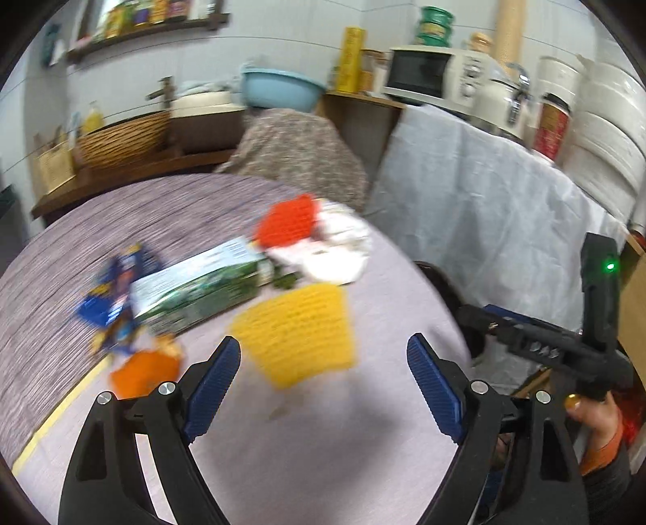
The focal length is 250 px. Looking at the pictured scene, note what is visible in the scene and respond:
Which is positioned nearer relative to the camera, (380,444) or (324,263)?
(380,444)

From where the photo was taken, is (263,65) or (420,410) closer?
(420,410)

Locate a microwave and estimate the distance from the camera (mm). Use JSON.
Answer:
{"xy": [424, 73], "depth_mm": 618}

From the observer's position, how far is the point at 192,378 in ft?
0.24

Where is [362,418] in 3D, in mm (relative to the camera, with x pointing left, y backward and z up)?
(-30, -166, -115)

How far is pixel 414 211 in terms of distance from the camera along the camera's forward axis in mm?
699

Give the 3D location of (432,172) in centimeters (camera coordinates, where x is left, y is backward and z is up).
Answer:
(-30.8, -61.8, 27.8)

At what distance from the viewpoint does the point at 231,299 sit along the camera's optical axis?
0.706 ft

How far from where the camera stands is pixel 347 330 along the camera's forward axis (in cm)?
21.7

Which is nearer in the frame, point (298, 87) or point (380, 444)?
point (380, 444)

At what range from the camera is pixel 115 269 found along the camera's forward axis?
0.16 metres

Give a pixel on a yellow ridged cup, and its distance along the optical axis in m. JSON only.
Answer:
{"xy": [297, 333], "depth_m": 0.202}

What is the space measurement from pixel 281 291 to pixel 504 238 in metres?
0.52

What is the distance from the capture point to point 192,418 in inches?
2.36

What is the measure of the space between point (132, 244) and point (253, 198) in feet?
0.71

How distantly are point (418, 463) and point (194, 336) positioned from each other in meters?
0.22

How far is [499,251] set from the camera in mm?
477

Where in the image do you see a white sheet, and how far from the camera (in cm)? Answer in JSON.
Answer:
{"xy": [485, 210], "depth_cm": 50.1}

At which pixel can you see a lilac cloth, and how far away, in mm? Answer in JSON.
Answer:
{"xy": [323, 444], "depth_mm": 148}

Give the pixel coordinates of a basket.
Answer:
[121, 139]

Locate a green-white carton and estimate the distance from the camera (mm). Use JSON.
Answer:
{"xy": [198, 289], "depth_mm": 184}

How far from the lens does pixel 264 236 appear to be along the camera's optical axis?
0.28 meters

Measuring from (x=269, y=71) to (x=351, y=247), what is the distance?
2.429 ft
